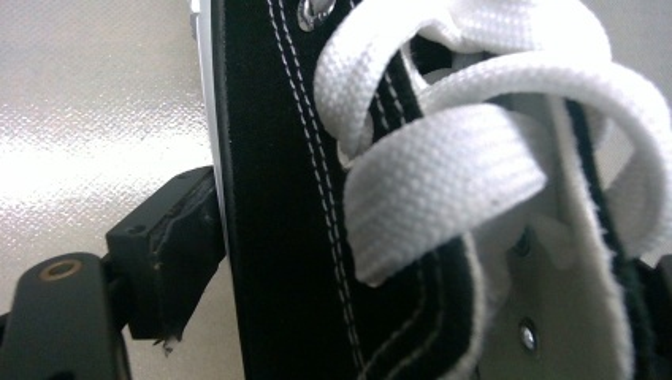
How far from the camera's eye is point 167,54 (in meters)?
0.294

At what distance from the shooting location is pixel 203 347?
0.875ft

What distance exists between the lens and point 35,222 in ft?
0.837

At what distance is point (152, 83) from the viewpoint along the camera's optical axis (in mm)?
289

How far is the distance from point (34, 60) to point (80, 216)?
0.416 feet

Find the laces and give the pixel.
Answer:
(444,173)

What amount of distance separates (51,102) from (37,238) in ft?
0.347

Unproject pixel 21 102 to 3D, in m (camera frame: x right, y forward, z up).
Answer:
(-0.239, 0.260, 0.067)

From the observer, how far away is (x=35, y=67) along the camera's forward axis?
0.872 feet

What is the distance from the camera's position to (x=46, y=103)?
10.45 inches

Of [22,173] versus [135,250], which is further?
[22,173]

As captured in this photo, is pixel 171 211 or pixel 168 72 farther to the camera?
pixel 168 72

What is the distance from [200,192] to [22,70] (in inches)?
11.28

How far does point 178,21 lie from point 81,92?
99 millimetres

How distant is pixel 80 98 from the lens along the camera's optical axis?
0.273 meters

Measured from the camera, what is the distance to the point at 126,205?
273mm

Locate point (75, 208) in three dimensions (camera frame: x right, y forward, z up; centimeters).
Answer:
(-20.1, 26.4, -1.5)
